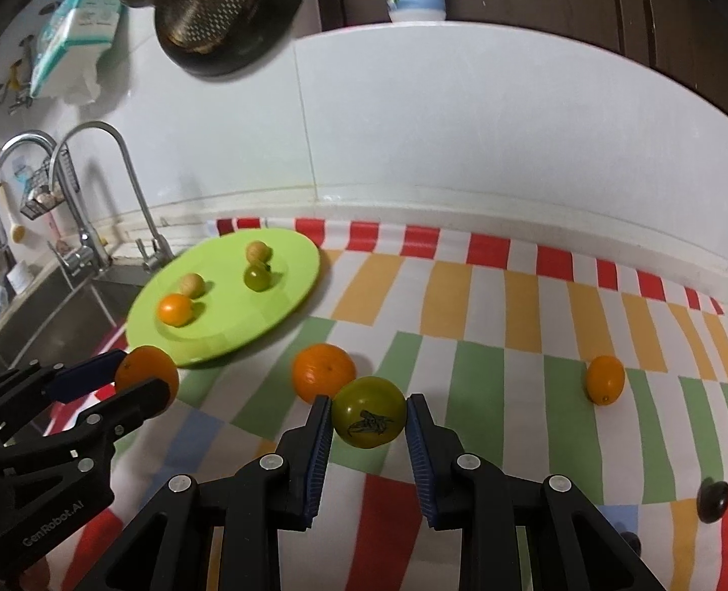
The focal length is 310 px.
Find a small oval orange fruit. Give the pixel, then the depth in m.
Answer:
(605, 379), 0.152 m

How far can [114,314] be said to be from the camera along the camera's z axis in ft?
1.130

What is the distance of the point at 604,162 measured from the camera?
0.226m

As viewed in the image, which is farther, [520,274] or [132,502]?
[520,274]

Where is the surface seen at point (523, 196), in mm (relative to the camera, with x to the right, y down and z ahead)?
(167, -108, 288)

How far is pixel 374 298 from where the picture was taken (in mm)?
274

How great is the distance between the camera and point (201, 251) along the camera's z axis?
35.7 cm

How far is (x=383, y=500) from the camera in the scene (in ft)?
0.455

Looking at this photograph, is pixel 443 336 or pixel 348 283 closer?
pixel 443 336

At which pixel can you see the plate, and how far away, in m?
(294, 276), 0.293 m

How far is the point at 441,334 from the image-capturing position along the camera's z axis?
9.16 inches

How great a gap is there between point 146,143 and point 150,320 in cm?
33.1

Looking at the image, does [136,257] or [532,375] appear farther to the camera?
[136,257]

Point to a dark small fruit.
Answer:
(714, 500)

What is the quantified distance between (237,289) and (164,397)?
0.616ft

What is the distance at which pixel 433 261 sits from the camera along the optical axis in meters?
0.313

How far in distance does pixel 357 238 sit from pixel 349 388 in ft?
0.835

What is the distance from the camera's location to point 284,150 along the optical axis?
337 mm

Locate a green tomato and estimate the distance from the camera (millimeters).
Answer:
[368,412], 105 millimeters

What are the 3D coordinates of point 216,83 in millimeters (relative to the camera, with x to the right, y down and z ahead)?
(-185, -271, 293)
